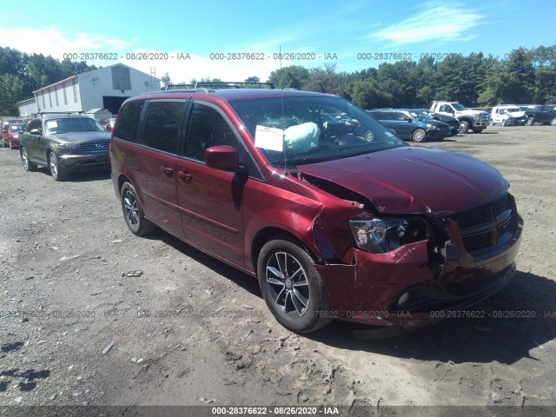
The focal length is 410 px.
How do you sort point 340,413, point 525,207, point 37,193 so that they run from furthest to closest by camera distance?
point 37,193 > point 525,207 > point 340,413

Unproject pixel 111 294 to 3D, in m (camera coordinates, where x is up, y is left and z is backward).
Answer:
(-0.89, 1.73, -4.25)

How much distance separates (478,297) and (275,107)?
2.45 meters

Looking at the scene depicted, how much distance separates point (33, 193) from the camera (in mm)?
9688

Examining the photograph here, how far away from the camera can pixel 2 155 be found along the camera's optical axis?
19.9 meters

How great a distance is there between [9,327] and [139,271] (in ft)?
4.72

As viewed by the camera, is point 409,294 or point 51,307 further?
point 51,307

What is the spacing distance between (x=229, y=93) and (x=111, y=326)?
2.51 metres

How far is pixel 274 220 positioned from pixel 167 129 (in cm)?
220

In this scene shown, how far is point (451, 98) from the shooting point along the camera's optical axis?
69.1m

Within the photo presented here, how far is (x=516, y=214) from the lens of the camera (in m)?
3.51

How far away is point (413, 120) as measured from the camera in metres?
21.1

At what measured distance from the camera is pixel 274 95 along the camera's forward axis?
424cm

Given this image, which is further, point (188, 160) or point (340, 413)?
point (188, 160)

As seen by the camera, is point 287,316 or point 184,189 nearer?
point 287,316

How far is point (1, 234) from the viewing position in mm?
6371

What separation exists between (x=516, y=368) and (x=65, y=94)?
2484 inches

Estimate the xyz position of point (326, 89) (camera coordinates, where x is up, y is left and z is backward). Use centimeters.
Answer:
(220, -89, -755)

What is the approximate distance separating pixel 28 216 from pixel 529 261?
7.90 metres

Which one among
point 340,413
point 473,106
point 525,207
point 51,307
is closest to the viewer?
point 340,413

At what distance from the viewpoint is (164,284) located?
444 cm

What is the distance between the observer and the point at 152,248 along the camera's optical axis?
5555 millimetres

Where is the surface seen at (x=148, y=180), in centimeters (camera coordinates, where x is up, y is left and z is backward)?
(35, 163, -511)
